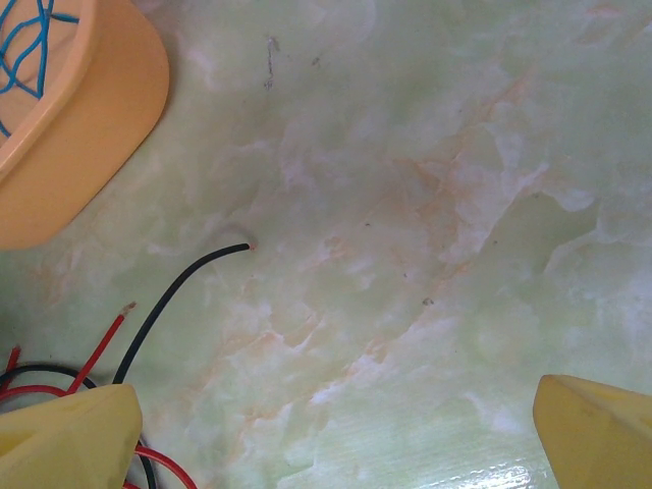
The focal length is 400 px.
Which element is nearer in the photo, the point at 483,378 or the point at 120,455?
the point at 120,455

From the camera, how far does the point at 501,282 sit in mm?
163

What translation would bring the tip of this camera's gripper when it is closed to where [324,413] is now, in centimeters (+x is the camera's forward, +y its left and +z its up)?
(8.3, 0.4, -3.8)

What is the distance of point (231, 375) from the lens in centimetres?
18.7

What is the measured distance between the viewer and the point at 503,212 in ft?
0.539

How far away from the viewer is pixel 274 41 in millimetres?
191

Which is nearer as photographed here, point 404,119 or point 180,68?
point 404,119

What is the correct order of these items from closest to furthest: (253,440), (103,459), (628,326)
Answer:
(103,459)
(628,326)
(253,440)

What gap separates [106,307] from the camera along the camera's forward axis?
20.4 cm

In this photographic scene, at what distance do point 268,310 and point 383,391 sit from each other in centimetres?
6.3

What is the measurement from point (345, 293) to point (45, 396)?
17.3 centimetres

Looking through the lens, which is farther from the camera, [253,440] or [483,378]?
[253,440]

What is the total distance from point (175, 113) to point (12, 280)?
132 millimetres

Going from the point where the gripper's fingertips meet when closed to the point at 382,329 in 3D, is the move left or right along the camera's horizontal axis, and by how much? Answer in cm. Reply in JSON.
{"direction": "right", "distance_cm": 2.2}

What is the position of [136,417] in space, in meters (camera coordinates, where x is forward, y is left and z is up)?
(0.093, 0.046, -0.041)

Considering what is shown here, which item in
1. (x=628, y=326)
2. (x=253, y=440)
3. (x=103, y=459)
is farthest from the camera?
(x=253, y=440)

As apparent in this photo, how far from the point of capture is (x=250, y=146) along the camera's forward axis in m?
0.191

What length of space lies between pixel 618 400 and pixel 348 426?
0.119 m

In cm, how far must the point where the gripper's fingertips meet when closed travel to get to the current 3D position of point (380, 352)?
8.2

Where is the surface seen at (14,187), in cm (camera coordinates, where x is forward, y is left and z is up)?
(15.5, 12.4, 2.3)

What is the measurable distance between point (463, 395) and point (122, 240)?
0.588ft

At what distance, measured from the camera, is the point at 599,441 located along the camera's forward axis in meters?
0.072

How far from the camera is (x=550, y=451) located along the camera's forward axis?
88 millimetres

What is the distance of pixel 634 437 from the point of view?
0.064m

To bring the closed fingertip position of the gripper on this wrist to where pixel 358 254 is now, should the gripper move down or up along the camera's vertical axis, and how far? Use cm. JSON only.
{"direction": "up", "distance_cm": 3.3}

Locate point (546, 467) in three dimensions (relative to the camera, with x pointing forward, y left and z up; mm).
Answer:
(155, -86, -88)

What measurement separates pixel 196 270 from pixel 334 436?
0.330ft
